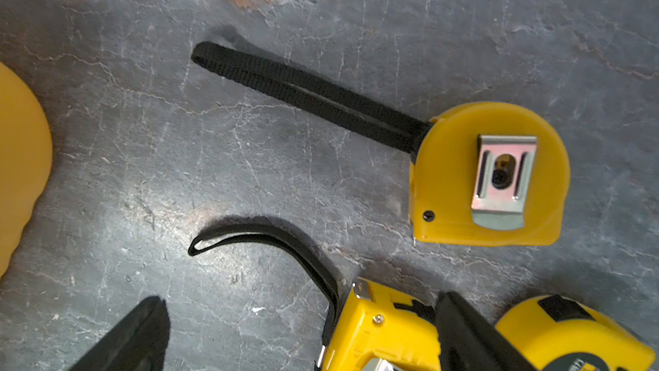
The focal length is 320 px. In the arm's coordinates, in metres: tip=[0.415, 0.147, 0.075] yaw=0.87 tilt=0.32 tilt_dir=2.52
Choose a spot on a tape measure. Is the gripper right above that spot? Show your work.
Tape measure: pixel (591, 357)
Where the gripper would land: (304, 229)
Error right in the picture ≈ 0.125 m
Error up in the picture ≈ -0.041 m
Picture right, in the arm's axes = (cos(yaw), sin(yaw)) = (cos(0.87), sin(0.87)) = (0.645, 0.764)
Picture up, in the arm's axes = (-sin(yaw), cos(yaw)) = (-0.764, 0.645)
Move = error right × picture right + error up × picture up = 0.125 × (0.645, 0.764) + (-0.041) × (-0.764, 0.645) = (0.112, 0.069) m
Goal = tip + move = (0.415, 0.147) + (0.112, 0.069) = (0.527, 0.216) m
Length of the move = √(0.112² + 0.069²) = 0.132 m
Lined up (within 0.02 m)? 0.132 ≥ 0.02, so no
